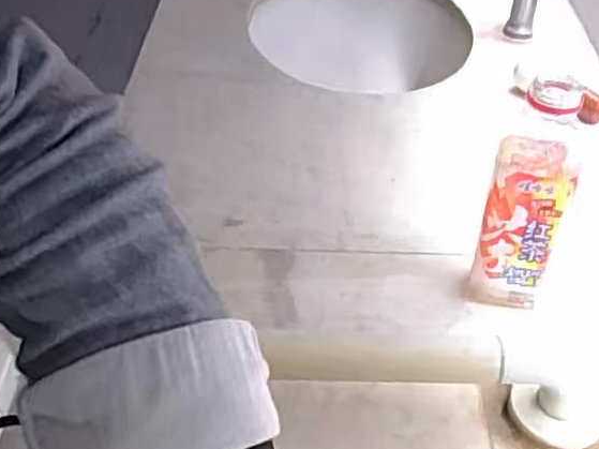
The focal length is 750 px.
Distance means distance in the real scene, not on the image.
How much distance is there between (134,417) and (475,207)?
1.881ft

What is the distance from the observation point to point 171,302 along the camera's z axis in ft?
0.83

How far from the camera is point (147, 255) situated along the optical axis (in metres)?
0.26

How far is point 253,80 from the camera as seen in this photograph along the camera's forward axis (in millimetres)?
948

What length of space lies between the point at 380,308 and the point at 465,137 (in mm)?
298

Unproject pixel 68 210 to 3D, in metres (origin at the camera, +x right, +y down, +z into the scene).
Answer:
(-0.072, -0.003, 0.250)

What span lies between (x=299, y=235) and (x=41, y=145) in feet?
1.57

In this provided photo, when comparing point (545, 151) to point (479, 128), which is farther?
point (479, 128)

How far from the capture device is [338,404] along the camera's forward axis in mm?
547

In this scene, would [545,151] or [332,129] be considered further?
[332,129]

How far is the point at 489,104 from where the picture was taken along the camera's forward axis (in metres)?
0.90

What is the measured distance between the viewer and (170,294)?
255 millimetres

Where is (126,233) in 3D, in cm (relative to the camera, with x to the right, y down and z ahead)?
(-5.6, 0.4, 25.7)

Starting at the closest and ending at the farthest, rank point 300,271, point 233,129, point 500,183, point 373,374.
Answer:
point 373,374, point 500,183, point 300,271, point 233,129

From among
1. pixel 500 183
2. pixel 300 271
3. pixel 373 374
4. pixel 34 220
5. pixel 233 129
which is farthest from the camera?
pixel 233 129

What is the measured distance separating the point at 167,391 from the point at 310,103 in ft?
2.35

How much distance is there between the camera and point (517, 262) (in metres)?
0.60

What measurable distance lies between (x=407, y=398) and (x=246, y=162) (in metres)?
0.35

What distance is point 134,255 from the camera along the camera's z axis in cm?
25.7

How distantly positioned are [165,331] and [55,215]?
4.9 centimetres

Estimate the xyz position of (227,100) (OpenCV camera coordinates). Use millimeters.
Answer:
(-80, -141, 913)

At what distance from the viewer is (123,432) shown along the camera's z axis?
23.5cm

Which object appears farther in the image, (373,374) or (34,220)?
(373,374)
